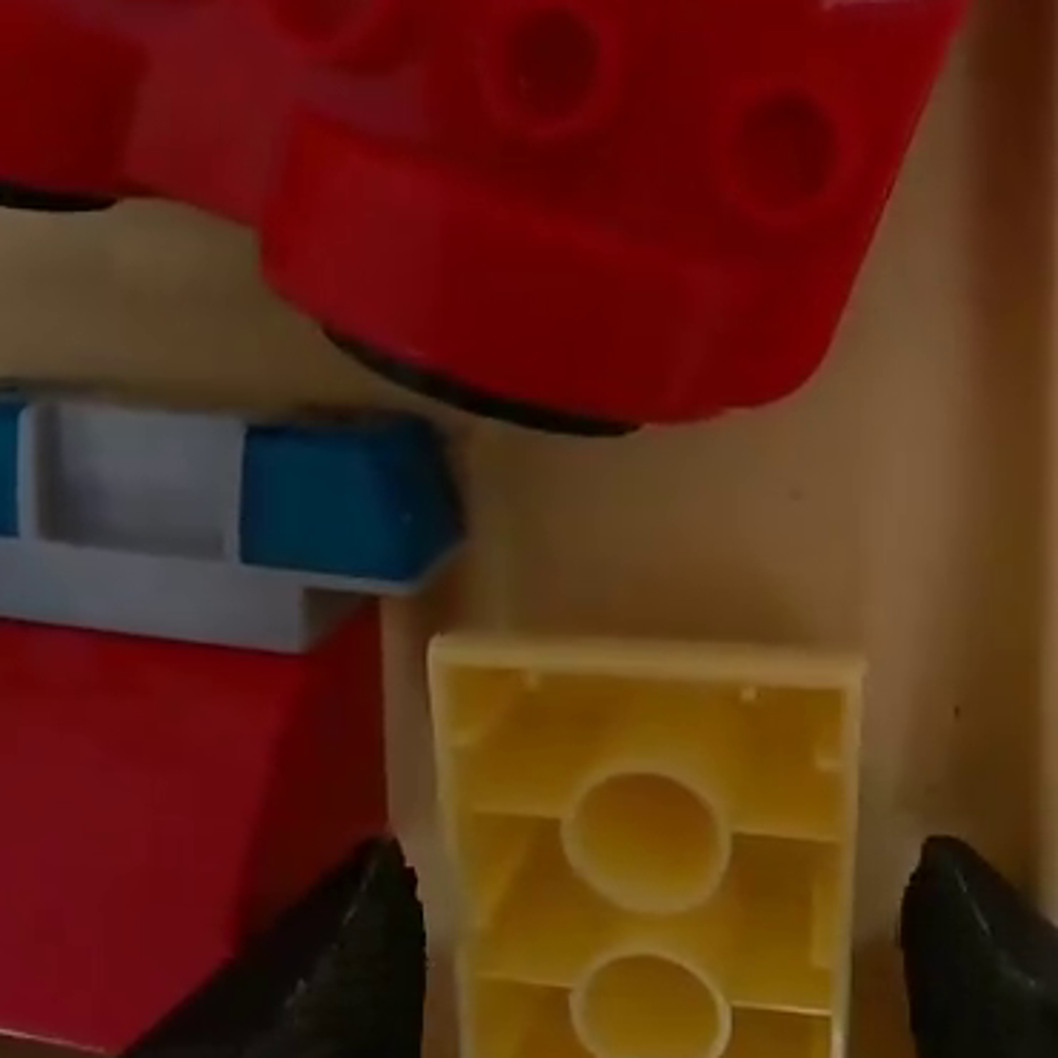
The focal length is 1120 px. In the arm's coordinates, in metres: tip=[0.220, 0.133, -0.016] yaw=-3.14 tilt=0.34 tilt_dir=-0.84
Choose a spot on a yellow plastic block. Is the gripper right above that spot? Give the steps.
Yellow plastic block: at (653, 927)
Where the gripper would land: (653, 904)
Error right in the picture ≈ 0.001 m
Error up in the picture ≈ 0.001 m
Picture right, in the arm's axes = (cos(yaw), sin(yaw)) = (cos(-3.14), sin(-3.14)) = (-1.000, -0.002)
Picture up, in the arm's axes = (-sin(yaw), cos(yaw)) = (0.002, -1.000)
Move = error right * picture right + error up * picture up = 0.001 * (-1.000, -0.002) + 0.001 * (0.002, -1.000) = (-0.001, -0.001) m
New position = tip + move = (0.220, 0.133) + (-0.001, -0.001) = (0.219, 0.132) m
Length of the move = sqrt((-0.001)^2 + (-0.001)^2) = 0.001 m
Lined up (within 0.02 m)? 0.001 < 0.02, so yes
